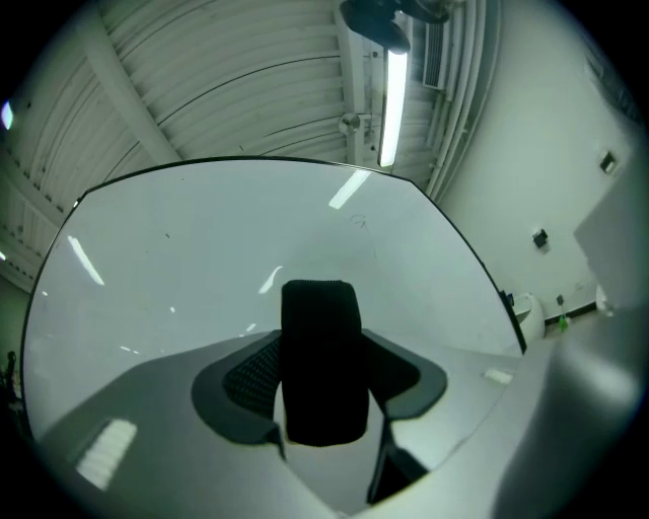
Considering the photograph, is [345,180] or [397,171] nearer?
[345,180]

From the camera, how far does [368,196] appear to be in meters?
0.346

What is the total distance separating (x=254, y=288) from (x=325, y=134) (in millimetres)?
1679

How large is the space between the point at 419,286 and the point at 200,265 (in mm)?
313

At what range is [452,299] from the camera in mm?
235

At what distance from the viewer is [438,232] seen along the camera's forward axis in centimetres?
36.1

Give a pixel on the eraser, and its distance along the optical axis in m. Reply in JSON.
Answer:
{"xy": [320, 334], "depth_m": 0.087}

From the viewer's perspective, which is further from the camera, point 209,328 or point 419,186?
point 419,186

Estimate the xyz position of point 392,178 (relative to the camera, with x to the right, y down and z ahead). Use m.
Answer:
(0.246, -0.285, 0.484)

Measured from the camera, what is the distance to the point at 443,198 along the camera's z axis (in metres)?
2.121

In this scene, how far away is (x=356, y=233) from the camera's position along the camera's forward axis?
0.254 meters

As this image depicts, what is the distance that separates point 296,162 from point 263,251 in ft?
0.950

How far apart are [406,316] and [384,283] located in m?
0.056

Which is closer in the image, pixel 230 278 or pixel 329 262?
pixel 230 278

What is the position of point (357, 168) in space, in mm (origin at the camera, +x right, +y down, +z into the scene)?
(104, -281, 432)

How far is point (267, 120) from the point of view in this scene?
100.3cm

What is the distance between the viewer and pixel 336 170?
0.381m

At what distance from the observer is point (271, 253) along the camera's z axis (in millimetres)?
185
